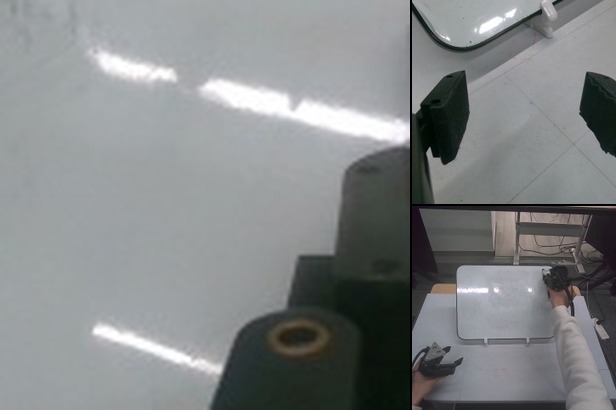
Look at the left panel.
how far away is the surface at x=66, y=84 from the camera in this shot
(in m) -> 0.14 metres.
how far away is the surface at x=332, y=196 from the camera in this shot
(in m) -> 0.12 metres.
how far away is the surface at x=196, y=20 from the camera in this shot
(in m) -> 0.13 metres.
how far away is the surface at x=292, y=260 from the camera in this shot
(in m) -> 0.12 metres.
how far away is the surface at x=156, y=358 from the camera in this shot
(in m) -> 0.13 metres.
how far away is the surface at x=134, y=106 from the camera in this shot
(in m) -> 0.13 metres.
